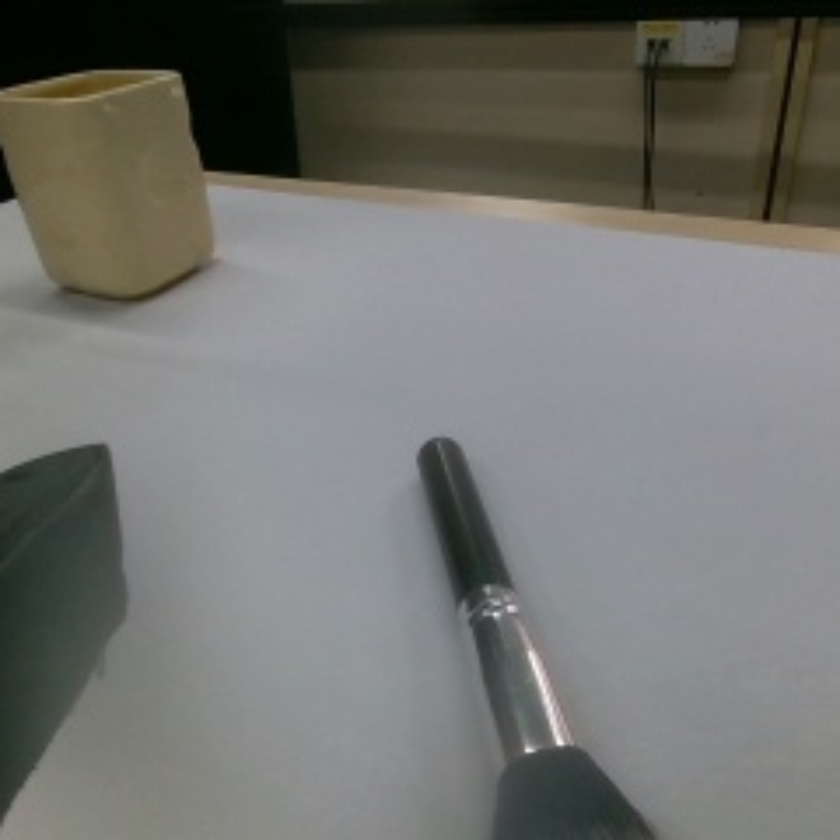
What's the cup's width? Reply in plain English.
My estimate is 9.4 centimetres.

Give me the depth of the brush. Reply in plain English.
Looks like 14.2 centimetres.

